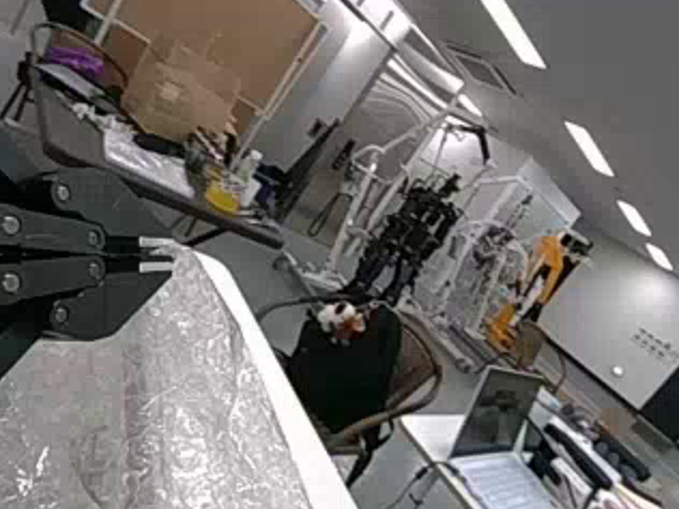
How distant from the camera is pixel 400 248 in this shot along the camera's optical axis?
335.6 cm

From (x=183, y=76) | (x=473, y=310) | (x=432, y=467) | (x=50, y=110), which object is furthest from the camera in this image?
(x=473, y=310)

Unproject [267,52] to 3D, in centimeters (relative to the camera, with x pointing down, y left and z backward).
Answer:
(-155.2, 54.8, -358.6)

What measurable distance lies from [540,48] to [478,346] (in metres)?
3.218

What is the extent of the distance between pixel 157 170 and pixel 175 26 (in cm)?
224.9

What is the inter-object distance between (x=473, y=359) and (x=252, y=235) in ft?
12.581

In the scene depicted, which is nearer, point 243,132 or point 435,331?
point 243,132

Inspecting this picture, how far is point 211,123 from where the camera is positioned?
1.883m

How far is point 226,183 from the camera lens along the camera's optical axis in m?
1.551

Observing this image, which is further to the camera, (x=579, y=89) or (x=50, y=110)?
(x=579, y=89)

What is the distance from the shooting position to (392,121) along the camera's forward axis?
4.967m

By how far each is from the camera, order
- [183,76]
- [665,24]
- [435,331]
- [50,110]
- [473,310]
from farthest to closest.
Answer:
1. [473,310]
2. [435,331]
3. [665,24]
4. [183,76]
5. [50,110]

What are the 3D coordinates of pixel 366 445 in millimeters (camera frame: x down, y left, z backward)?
(596, -85, -1451)

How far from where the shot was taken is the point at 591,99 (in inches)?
166.31

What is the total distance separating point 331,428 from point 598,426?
4.454 m

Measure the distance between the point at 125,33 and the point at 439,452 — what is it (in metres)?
3.176

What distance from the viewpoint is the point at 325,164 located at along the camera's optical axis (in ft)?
15.986

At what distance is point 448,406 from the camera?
3507 millimetres

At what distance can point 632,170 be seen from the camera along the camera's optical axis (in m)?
5.173

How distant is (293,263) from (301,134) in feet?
8.826

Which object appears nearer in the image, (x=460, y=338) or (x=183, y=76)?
(x=183, y=76)

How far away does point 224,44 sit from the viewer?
11.172ft

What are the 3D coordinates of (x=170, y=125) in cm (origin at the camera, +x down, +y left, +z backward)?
(-48.4, 63.0, -177.1)
